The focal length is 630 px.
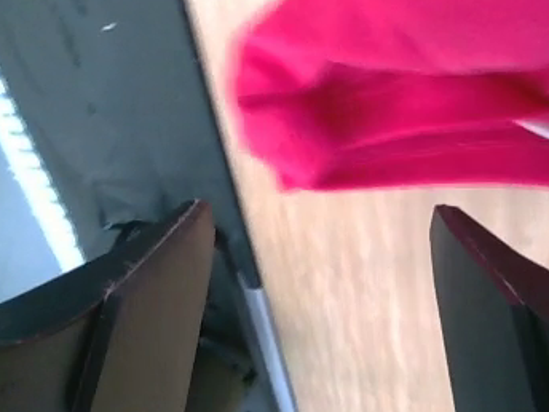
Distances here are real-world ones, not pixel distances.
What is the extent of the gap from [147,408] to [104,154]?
22.5cm

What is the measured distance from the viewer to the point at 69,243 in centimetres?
37.3

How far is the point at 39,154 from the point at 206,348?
5.43 inches

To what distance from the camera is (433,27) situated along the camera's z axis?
0.564 ft

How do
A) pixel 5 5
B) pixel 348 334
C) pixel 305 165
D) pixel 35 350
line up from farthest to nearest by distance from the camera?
pixel 348 334 → pixel 5 5 → pixel 305 165 → pixel 35 350

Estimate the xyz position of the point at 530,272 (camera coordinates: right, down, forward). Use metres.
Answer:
(0.041, 0.011, 0.098)

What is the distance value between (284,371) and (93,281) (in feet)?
1.008

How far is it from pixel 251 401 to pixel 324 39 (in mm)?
283

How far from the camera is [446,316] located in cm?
13.3

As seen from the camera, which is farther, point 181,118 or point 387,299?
point 387,299

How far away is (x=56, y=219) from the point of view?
0.362 m

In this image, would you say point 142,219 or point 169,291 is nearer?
point 169,291

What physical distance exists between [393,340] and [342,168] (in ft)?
0.471

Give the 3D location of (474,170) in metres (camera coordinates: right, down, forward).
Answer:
(0.073, -0.013, 0.223)

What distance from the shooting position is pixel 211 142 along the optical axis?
288 mm

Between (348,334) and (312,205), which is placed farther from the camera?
(348,334)

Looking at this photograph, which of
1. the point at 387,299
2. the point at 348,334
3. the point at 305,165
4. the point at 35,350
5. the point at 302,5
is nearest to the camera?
the point at 35,350

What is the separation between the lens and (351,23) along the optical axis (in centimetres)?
18.0

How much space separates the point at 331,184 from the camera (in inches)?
8.95

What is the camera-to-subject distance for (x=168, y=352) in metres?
0.116

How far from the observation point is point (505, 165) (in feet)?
0.703

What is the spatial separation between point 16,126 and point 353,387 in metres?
0.234

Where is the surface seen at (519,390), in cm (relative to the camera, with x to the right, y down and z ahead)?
(3.2, 2.4, 8.1)
